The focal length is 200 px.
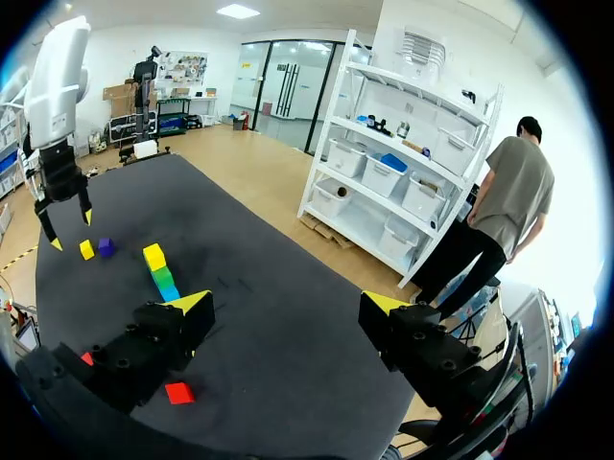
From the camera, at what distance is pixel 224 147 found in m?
2.992

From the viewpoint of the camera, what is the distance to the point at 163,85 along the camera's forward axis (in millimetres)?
2795

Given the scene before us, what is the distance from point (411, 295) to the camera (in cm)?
139.1

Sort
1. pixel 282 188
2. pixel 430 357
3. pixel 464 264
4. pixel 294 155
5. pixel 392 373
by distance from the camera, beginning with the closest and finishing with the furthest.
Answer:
pixel 430 357 < pixel 392 373 < pixel 464 264 < pixel 282 188 < pixel 294 155

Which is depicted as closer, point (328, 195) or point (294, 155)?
point (328, 195)

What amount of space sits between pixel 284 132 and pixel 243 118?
105.6 cm

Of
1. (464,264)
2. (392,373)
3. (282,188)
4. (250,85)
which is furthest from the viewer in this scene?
(250,85)

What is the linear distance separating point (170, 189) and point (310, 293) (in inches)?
21.26

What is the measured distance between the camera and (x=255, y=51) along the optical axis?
3110 millimetres

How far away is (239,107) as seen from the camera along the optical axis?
13.099 ft

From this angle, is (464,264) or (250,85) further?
(250,85)

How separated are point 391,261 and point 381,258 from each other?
91mm

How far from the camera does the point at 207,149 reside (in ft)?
9.099

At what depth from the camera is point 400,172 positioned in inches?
47.72

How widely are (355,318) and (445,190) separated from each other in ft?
5.155

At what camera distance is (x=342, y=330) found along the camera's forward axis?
0.346 m

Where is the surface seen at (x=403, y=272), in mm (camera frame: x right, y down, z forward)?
(862, 390, 1404)

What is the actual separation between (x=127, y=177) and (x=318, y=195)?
1401mm

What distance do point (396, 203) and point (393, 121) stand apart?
2.513ft

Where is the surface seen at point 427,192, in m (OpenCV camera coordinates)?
(0.885, -0.208, 1.128)

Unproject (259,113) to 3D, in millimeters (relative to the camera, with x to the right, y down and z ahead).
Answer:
(-721, -2293, 3747)

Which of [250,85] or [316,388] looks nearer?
[316,388]

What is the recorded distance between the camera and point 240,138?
11.361 ft
